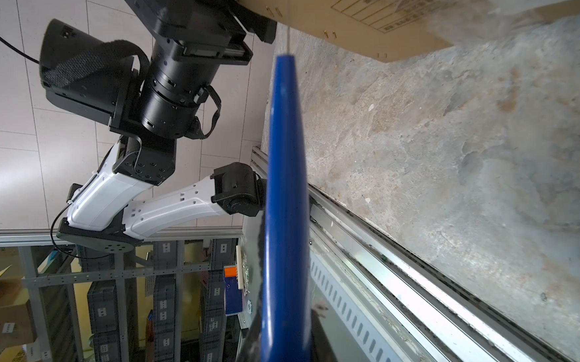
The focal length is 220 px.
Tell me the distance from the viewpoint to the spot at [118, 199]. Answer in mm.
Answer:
322 mm.
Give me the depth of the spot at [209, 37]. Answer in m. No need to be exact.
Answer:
0.19 m.
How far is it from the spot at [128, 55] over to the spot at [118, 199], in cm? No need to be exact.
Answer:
20 cm.
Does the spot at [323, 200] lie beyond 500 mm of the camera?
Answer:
No.
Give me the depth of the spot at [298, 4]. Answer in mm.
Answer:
181 mm.
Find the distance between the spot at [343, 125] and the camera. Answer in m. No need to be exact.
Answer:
0.34 m.
